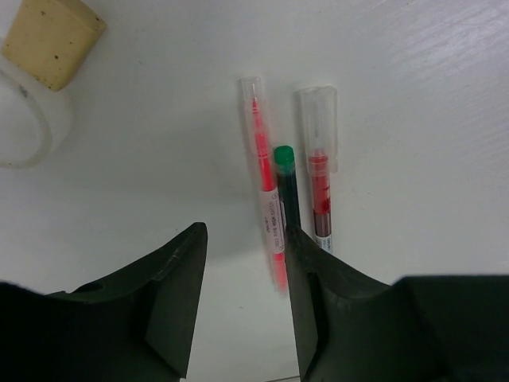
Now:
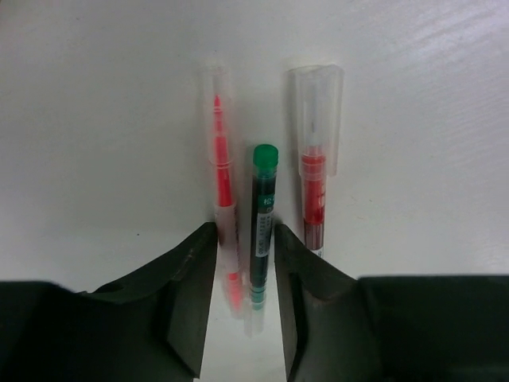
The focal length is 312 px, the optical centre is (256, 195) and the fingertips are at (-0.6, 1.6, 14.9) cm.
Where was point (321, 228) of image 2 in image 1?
[328, 217]
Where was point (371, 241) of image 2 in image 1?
[372, 228]
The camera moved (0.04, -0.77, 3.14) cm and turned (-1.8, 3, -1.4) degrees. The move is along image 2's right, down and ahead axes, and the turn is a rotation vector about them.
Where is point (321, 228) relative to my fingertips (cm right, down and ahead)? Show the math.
Match in image 1: (328, 217)
Lens distortion: small
Without the rotation = (328, 217) rotated by (1.8, -3, 1.4) degrees = (310, 209)
Disparity in y = 209 - 228 = -19 px
Pixels from centre = 209 - 195 = 14 px
Depth = (focal length * move down - pixels from centre * move ahead) / disparity = (312 * (-0.77) - 14 * 3.14) / (-19) = (-240.24 - 43.96) / (-19) = -284.2 / (-19) = 15.0 cm
Right of the camera = (x - centre x) * depth / focal length = (321 - 256) * 15.0 / 312 = 3.1 cm
Down from the camera = (y - centre y) * depth / focal length = (228 - 195) * 15.0 / 312 = 1.6 cm
Offset = (right, down, depth) - fingertips = (3.1, 1.6, 15.0) - (-0.6, 1.6, 14.9) = (3.7, 0.0, 0.1) cm
Between the fingers? maybe
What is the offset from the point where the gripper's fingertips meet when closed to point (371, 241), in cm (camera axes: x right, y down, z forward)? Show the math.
Match in image 1: (372, 228)
Lens distortion: small
Without the rotation = (372, 228) rotated by (1.8, -3, 1.4) degrees = (353, 220)
Disparity in y = 220 - 241 = -21 px
Pixels from centre = 220 - 195 = 25 px
Depth = (focal length * move down - pixels from centre * move ahead) / disparity = (312 * (-0.77) - 25 * 3.14) / (-21) = (-240.24 - 78.5) / (-21) = -318.74 / (-21) = 15.2 cm
Right of the camera = (x - centre x) * depth / focal length = (371 - 256) * 15.2 / 312 = 5.6 cm
Down from the camera = (y - centre y) * depth / focal length = (241 - 195) * 15.2 / 312 = 2.2 cm
Offset = (right, down, depth) - fingertips = (5.6, 2.2, 15.2) - (-0.6, 1.6, 14.9) = (6.2, 0.6, 0.3) cm
Between the fingers? no
